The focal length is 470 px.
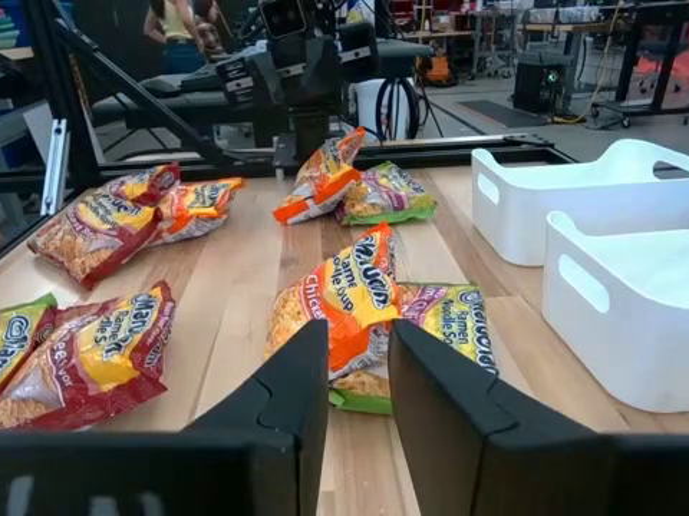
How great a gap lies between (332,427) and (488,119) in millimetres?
3868

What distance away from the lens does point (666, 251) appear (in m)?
0.400

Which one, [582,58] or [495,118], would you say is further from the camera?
[582,58]

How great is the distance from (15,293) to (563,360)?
471 mm

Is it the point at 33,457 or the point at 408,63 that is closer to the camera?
the point at 33,457

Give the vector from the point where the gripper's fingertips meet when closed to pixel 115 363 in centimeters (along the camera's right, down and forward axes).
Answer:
(-14.2, 4.4, 16.1)

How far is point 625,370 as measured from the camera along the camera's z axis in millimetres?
283

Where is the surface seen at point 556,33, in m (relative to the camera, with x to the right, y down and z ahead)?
(1.906, -2.032, 4.299)

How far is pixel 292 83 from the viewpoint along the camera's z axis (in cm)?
52.9

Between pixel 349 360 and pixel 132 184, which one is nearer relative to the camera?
pixel 349 360

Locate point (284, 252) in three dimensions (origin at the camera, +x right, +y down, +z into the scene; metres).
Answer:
(-0.059, -0.005, 0.458)

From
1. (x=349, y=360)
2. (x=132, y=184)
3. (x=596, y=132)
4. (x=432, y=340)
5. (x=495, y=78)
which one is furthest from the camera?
(x=495, y=78)

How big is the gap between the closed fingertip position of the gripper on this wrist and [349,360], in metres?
0.170

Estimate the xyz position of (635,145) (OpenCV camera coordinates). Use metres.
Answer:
(0.319, -0.124, 0.529)

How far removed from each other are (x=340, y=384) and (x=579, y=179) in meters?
0.420

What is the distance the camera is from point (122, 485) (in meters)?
0.035

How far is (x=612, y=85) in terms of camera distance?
4243 millimetres

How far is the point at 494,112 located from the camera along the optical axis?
3960mm

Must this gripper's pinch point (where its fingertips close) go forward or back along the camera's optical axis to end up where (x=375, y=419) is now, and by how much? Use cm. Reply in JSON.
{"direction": "forward", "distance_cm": 16.6}

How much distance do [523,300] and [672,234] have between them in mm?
138

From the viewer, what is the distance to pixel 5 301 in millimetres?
406

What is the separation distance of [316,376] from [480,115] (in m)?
4.185

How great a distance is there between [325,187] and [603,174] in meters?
0.323

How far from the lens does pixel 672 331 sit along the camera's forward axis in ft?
0.855

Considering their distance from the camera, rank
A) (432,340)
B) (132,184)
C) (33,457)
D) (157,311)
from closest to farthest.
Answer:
(33,457), (432,340), (157,311), (132,184)

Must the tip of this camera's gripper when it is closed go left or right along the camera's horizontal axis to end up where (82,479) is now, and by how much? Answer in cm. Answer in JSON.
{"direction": "left", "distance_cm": 2.4}

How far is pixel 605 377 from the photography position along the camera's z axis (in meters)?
0.295
